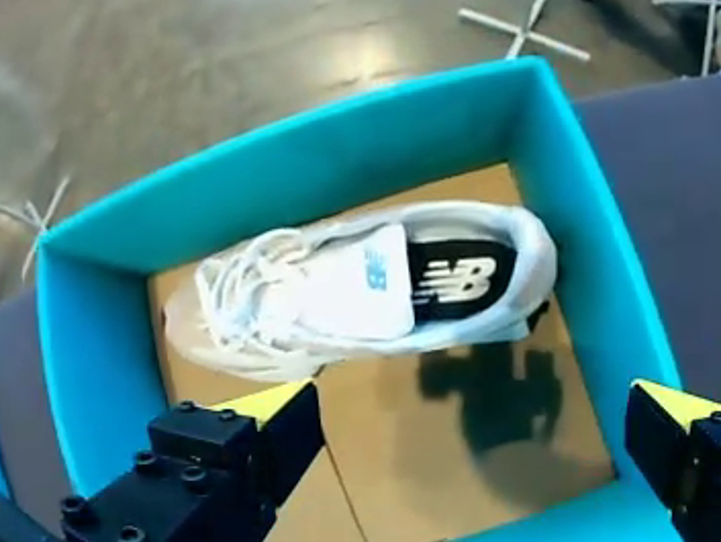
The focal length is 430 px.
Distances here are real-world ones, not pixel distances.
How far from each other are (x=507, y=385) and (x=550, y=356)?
0.04 metres

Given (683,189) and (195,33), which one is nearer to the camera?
(683,189)

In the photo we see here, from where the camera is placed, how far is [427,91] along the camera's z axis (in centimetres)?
22.1

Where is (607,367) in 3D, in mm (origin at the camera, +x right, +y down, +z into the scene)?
(157, 67, 242)

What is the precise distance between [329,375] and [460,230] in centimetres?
15.4

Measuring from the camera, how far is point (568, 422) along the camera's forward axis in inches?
11.47

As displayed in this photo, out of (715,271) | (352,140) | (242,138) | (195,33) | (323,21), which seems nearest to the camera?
(242,138)

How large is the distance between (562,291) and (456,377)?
0.10 m

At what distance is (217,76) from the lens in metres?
1.42

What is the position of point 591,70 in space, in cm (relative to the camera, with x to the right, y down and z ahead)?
(72.6, -65.8, 114.2)

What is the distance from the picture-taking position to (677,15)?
3.648ft

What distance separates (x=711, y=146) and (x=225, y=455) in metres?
0.46

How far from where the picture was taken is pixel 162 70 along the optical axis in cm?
149.5

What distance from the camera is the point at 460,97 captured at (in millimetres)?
232

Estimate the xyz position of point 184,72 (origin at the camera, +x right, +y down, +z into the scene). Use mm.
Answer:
(-733, -727, 1462)

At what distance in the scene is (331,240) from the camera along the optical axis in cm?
25.8

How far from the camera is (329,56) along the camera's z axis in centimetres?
134.0

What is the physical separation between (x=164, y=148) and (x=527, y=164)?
56.44 inches

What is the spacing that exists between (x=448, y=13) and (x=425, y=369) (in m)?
1.40

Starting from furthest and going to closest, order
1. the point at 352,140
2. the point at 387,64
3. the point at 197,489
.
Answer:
the point at 387,64, the point at 352,140, the point at 197,489

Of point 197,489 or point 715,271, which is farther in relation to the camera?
point 715,271

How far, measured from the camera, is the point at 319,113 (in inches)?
8.93

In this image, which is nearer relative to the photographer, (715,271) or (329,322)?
(329,322)
